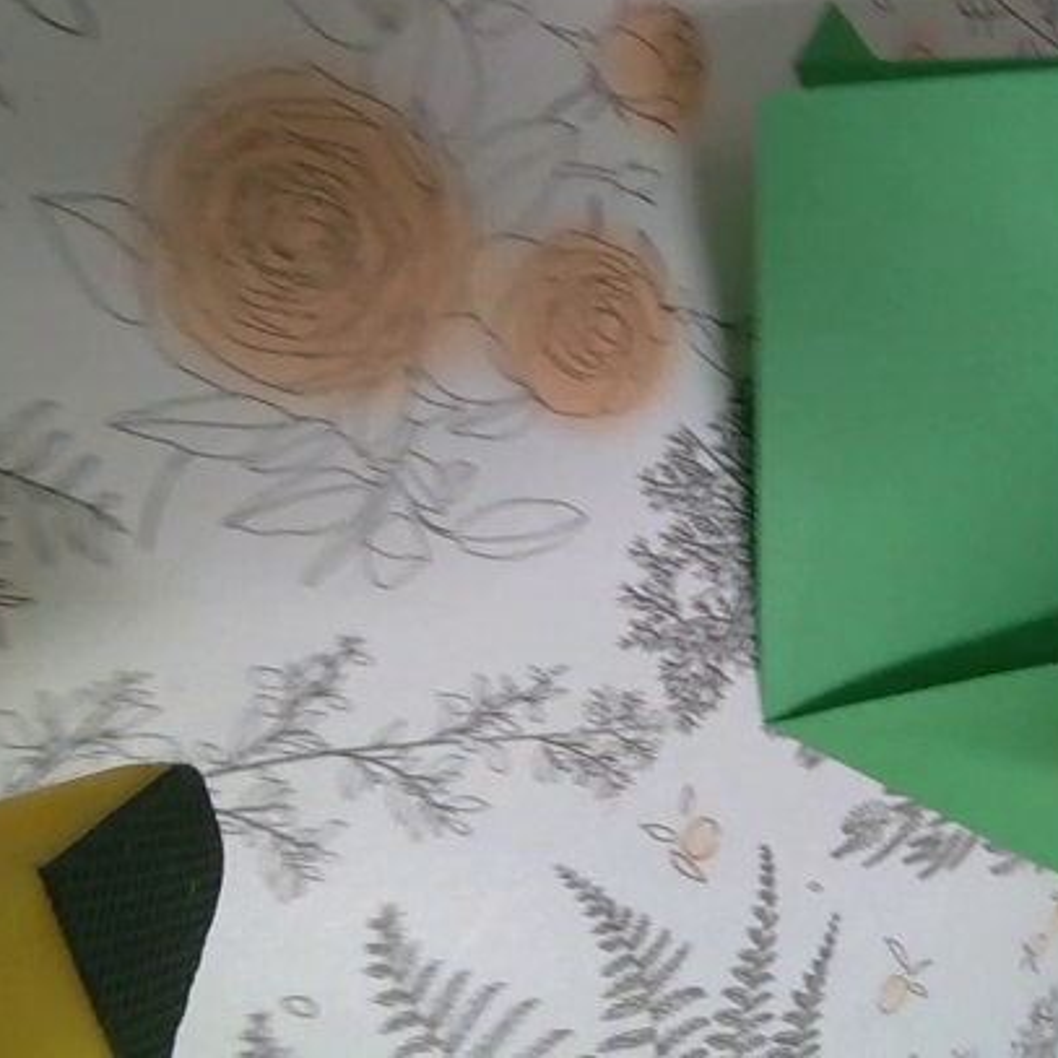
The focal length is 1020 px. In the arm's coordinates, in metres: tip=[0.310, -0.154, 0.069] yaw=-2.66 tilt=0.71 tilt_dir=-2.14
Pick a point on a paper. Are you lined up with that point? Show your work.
Paper: at (989, 383)
Where the gripper would land if lowered straight down: (419, 649)
Offset right in the picture ≈ 0.092 m
Offset up in the picture ≈ 0.032 m
Picture right, in the arm's axes = (cos(yaw), sin(yaw)) = (cos(-2.66), sin(-2.66)) = (-0.886, -0.463)
Picture up, in the arm's axes = (-sin(yaw), cos(yaw)) = (0.463, -0.886)
Move = offset right × picture right + offset up × picture up = 0.092 × (-0.886, -0.463) + 0.032 × (0.463, -0.886) = (-0.067, -0.071) m
Target = tip + move = (0.310, -0.154) + (-0.067, -0.071) = (0.243, -0.225) m
Length of the move = √((-0.067)² + (-0.071)²) = 0.098 m
Lined up (within 0.02 m)? 0.098 ≥ 0.02, so no
